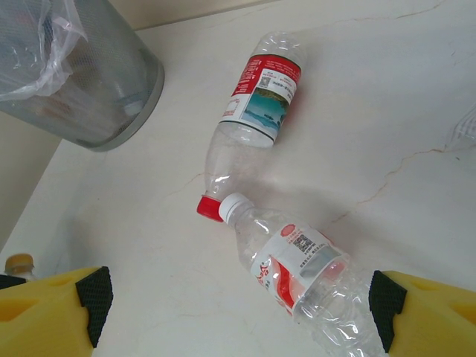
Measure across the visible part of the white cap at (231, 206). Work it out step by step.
Physical size ≈ 3.1 cm
Endpoints: (220, 215), (245, 197)
Size in the image = √((245 − 220)² + (215 − 197)²) = 31 px
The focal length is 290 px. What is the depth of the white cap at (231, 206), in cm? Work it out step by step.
Depth = focal length × physical size / size in the image = 290 × 3.1 / 31 = 29.0 cm
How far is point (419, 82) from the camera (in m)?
0.286
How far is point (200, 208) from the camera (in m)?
0.307
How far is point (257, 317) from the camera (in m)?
0.275
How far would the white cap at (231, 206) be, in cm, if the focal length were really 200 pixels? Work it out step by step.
Depth = focal length × physical size / size in the image = 200 × 3.1 / 31 = 20.0 cm
